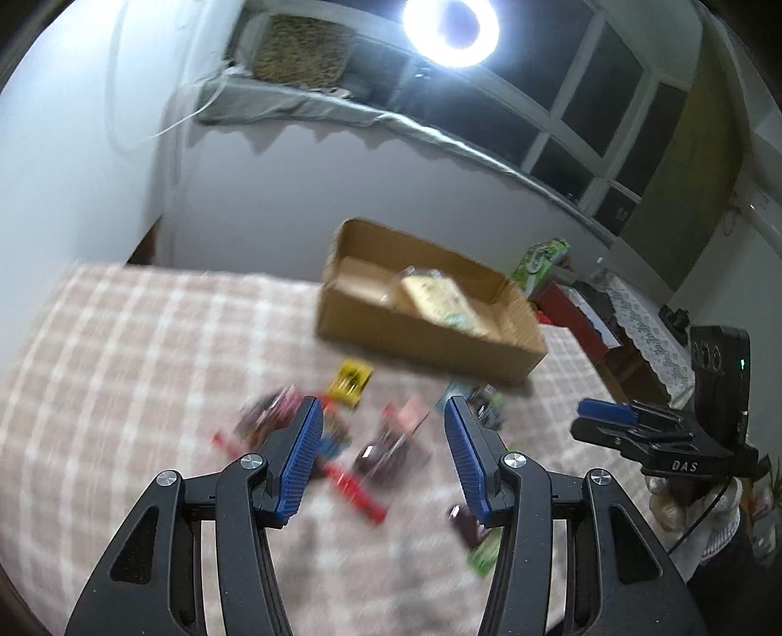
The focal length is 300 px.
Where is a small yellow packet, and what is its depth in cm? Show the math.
Pixel: (354, 374)
Edges: (336, 374), (363, 387)
Span in the image = √((363 - 336)² + (387 - 374)²) = 30 px
Physical span ≈ 2.6 cm
Depth = focal length × physical span / span in the image = 300 × 2.6 / 30 = 26.0 cm
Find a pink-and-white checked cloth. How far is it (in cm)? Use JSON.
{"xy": [137, 361], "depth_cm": 18.9}
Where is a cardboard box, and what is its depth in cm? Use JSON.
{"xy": [357, 307], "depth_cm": 26.0}
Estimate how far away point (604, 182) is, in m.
1.590
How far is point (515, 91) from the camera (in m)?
1.131
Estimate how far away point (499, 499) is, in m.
0.063
